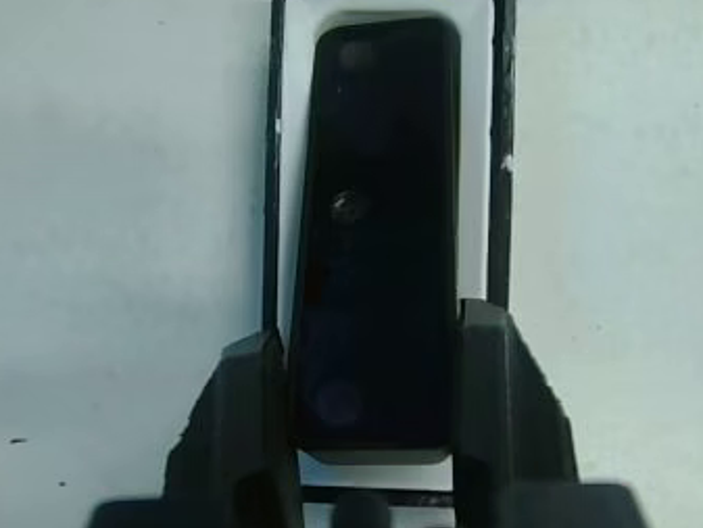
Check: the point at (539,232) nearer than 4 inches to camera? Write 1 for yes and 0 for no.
0
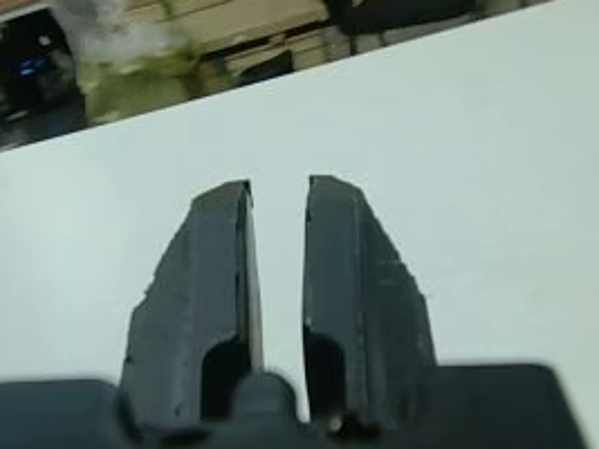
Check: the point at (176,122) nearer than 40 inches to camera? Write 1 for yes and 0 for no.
1
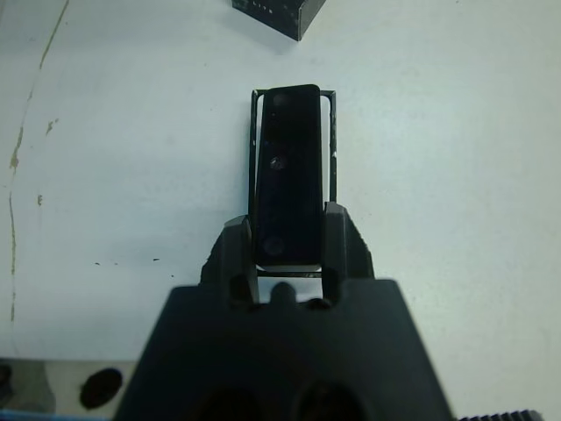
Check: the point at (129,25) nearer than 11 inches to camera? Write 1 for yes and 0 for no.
1
